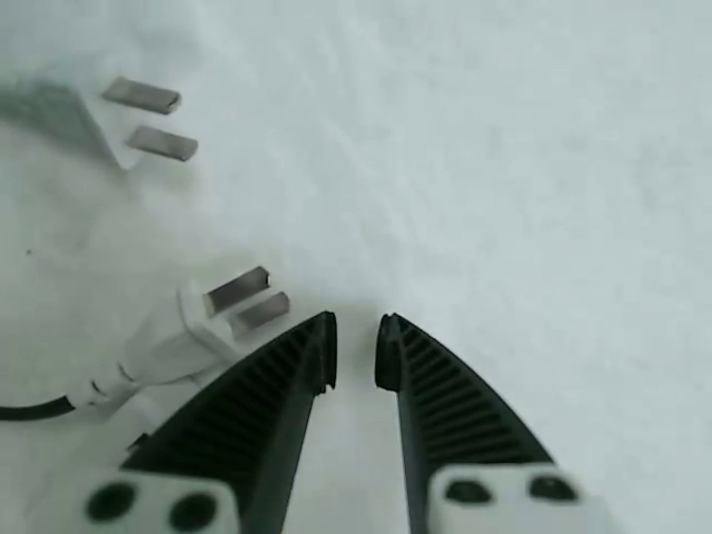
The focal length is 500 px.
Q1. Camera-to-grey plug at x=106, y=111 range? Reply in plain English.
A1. From the viewpoint of this photo, the grey plug at x=106, y=111 is 4.7 inches away.

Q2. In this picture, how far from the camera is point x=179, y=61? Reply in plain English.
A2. In camera coordinates, point x=179, y=61 has a depth of 5.1 inches.

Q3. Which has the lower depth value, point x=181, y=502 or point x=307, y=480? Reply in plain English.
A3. When point x=181, y=502 and point x=307, y=480 are compared by distance to the camera, the closer is point x=181, y=502.

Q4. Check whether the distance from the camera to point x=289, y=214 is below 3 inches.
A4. No

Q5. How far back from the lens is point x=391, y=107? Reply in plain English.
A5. In this image, the depth of point x=391, y=107 is roughly 5.3 inches.

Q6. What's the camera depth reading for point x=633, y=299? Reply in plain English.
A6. Relative to the camera, point x=633, y=299 sits at a depth of 5.5 inches.

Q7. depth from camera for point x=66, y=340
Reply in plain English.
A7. The distance from the camera to point x=66, y=340 is 5.6 inches.

